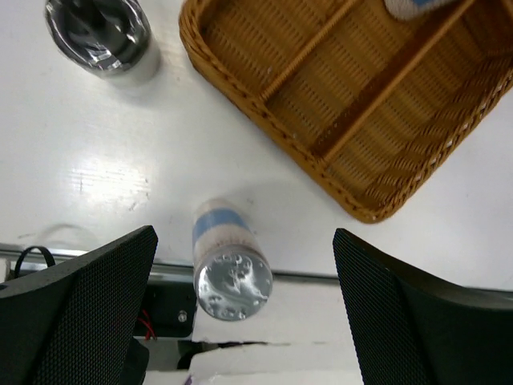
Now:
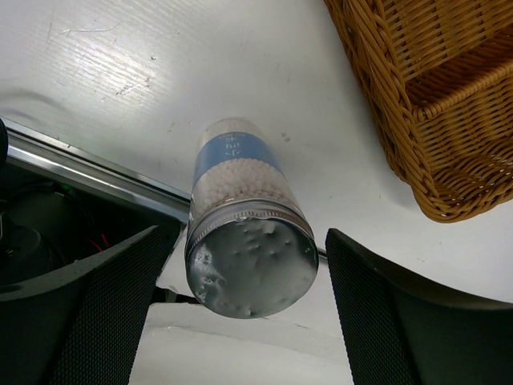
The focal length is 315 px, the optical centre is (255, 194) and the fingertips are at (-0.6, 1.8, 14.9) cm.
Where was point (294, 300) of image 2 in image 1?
[266, 300]
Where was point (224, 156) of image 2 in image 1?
[207, 226]
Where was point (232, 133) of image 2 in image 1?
[210, 210]
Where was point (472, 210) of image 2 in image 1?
[392, 208]
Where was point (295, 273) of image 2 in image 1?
[259, 283]
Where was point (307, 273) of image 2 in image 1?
[267, 281]
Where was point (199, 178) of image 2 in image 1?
[195, 245]
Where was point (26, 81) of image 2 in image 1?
[71, 220]
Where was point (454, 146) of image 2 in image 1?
[370, 167]
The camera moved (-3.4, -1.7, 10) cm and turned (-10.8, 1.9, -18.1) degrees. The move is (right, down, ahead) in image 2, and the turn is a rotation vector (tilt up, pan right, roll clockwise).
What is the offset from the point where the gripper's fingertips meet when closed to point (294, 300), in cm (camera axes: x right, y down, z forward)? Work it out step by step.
Match in image 1: (266, 300)
Lens distortion: small
Corrected for the turn = (266, 300) rotated by (10.8, -1.9, 18.1) degrees = (232, 235)
Disparity in y = 235 - 300 = -65 px
Pixels from centre = 235 - 194 = 41 px
Depth = (focal length * move down - pixels from centre * move ahead) / disparity = (315 * (-1.7) - 41 * 10) / (-65) = (-535.5 - 410) / (-65) = -945.5 / (-65) = 14.5 cm
Right of the camera = (x - centre x) * depth / focal length = (294 - 255) * 14.5 / 315 = 1.8 cm
Down from the camera = (y - centre y) * depth / focal length = (300 - 194) * 14.5 / 315 = 4.9 cm
From the fingertips = (right, down, depth) - fingertips = (1.8, 4.9, 14.5) - (-0.6, 1.8, 14.9) = (2.4, 3.1, -0.4) cm
Between the fingers? maybe
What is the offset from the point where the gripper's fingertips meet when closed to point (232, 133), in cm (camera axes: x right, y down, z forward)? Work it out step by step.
Match in image 1: (210, 210)
Lens distortion: small
Corrected for the turn = (210, 210) rotated by (10.8, -1.9, 18.1) degrees = (205, 134)
Disparity in x = 205 - 232 = -27 px
Pixels from centre = 205 - 255 = -50 px
Depth = (focal length * move right - pixels from centre * move ahead) / disparity = (315 * (-3.4) - (-50) * 10) / (-27) = (-1071 - (-500)) / (-27) = -571 / (-27) = 21.1 cm
Right of the camera = (x - centre x) * depth / focal length = (232 - 255) * 21.1 / 315 = -1.5 cm
Down from the camera = (y - centre y) * depth / focal length = (133 - 194) * 21.1 / 315 = -4.1 cm
From the fingertips = (right, down, depth) - fingertips = (-1.5, -4.1, 21.1) - (-0.6, 1.8, 14.9) = (-0.9, -5.9, 6.2) cm
Between the fingers? no
